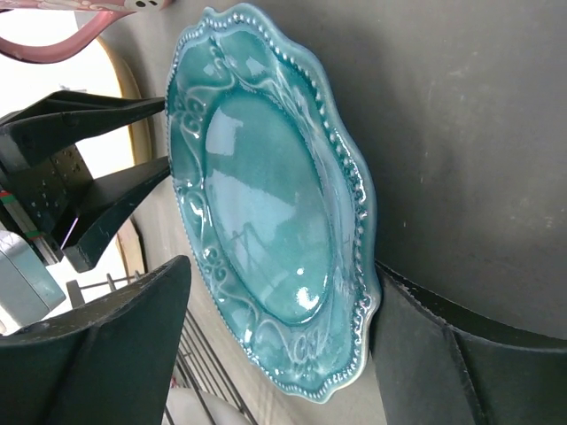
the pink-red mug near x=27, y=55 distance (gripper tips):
220 millimeters
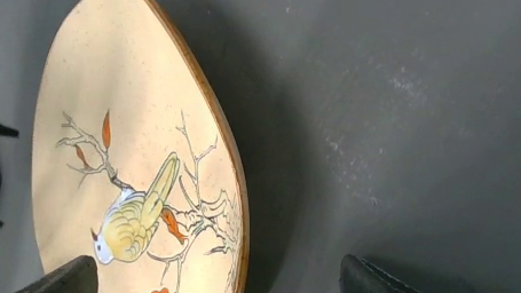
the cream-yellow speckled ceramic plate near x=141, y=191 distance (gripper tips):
95 millimeters
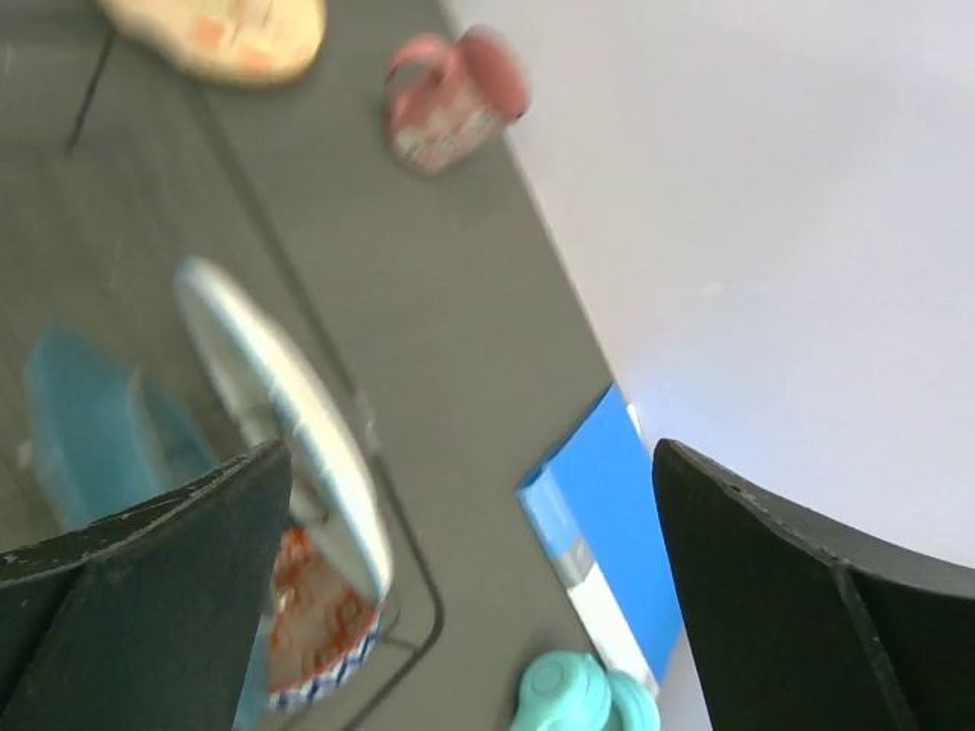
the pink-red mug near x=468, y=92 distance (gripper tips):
446 millimeters
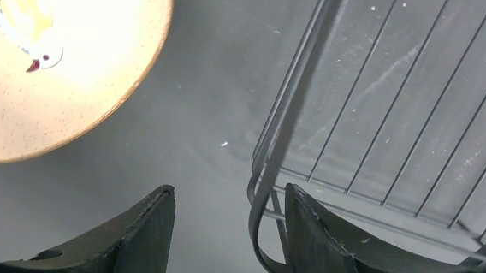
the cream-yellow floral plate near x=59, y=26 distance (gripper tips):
137 millimeters
